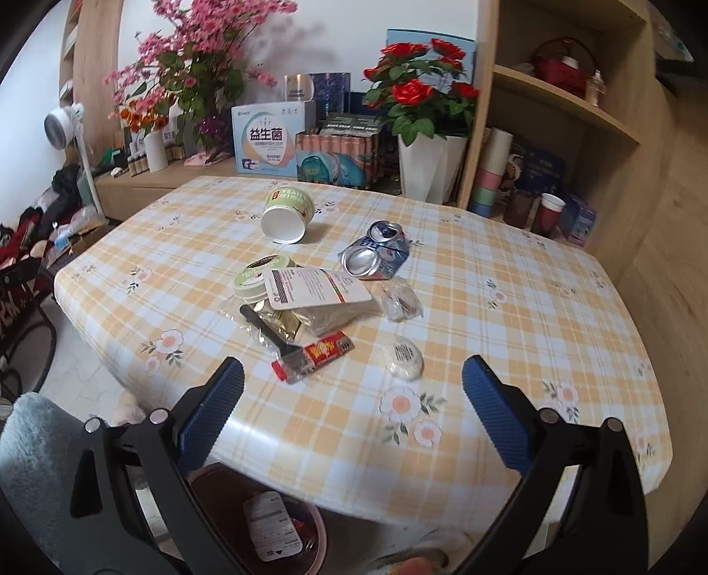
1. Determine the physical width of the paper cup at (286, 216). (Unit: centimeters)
7cm
